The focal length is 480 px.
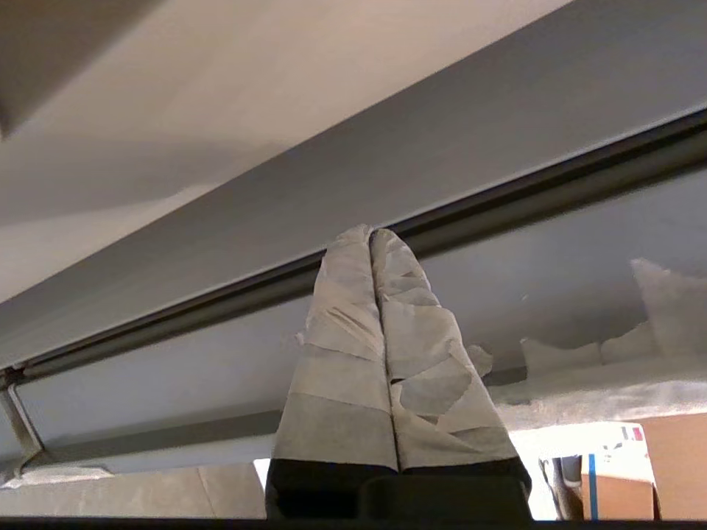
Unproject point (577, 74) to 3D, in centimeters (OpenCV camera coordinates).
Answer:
(6.5, -5.6, 14.6)

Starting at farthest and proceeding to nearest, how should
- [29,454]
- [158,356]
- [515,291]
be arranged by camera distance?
[29,454], [158,356], [515,291]

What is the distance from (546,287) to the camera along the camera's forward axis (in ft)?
0.569

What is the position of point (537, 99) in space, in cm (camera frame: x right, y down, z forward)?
(5.6, -5.0, 15.1)

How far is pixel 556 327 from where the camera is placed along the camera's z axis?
0.578ft

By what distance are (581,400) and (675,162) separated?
78 mm

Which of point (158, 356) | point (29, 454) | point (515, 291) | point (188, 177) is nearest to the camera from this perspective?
point (188, 177)

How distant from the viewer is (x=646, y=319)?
163mm

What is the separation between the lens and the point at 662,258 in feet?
0.518

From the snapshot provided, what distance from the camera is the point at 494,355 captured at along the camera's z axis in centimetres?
18.7

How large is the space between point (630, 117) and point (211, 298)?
18.4 centimetres

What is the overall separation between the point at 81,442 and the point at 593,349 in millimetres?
319

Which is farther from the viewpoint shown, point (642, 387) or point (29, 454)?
point (29, 454)

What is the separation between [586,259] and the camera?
6.53 inches

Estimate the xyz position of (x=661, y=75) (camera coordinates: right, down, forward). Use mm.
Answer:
(85, -52, 139)

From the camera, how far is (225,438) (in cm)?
24.8

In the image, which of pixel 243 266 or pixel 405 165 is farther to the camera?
pixel 243 266

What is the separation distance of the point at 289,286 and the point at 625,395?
0.134 metres

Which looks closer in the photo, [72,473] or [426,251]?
[426,251]

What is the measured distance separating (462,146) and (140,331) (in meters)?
0.203

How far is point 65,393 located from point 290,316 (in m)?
0.190

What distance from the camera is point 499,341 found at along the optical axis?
185 mm

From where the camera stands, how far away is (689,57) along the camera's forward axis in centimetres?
13.6
